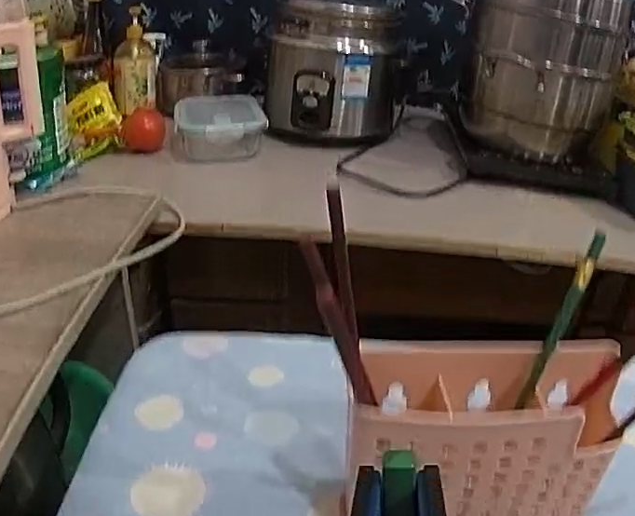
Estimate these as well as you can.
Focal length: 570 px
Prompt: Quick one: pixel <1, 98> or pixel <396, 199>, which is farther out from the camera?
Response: pixel <396, 199>

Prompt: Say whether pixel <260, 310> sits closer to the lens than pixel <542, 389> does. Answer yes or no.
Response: no

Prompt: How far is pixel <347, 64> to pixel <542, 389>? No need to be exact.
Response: approximately 70 centimetres

